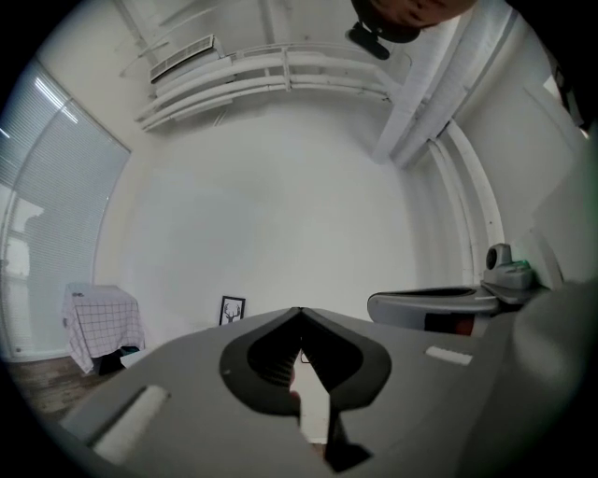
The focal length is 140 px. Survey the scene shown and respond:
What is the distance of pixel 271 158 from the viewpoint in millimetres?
1043

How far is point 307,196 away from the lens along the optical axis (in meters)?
0.947

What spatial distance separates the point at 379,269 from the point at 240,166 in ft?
4.231

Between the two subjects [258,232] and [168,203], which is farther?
[168,203]

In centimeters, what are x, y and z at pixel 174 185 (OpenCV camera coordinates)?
(-120.4, -50.9, 105.3)

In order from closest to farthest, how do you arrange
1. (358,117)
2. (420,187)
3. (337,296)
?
(337,296)
(420,187)
(358,117)

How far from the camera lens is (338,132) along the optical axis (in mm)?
1094

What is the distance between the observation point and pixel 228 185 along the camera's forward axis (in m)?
1.003

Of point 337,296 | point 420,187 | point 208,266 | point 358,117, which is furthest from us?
point 358,117

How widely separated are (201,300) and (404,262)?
4.595ft

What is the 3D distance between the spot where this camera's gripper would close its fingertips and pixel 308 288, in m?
0.742

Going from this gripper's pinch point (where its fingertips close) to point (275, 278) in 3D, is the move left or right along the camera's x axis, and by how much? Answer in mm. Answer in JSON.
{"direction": "left", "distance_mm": 151}

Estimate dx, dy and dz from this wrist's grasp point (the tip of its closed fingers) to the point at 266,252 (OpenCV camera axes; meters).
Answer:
(-0.209, 0.040, 0.758)

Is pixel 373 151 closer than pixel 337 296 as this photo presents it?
No

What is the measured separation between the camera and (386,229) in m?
0.873

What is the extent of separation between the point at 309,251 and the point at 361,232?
1.179 ft

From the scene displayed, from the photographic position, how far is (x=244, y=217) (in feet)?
3.057

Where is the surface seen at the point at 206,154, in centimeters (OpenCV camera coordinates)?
(-89.6, -81.6, 111.5)

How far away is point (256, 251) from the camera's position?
2.864 ft

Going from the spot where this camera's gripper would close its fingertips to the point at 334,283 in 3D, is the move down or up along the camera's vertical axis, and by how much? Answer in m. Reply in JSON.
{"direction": "down", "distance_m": 0.221}

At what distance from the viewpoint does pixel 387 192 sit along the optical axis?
0.938 m

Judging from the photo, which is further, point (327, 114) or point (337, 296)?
point (327, 114)

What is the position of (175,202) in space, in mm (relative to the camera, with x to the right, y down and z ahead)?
(-1106, -321, 1004)

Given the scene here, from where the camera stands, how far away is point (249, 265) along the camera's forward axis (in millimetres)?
853

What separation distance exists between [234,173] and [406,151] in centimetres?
139.2

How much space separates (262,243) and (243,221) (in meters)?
0.209

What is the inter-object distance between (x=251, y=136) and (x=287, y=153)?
446 millimetres
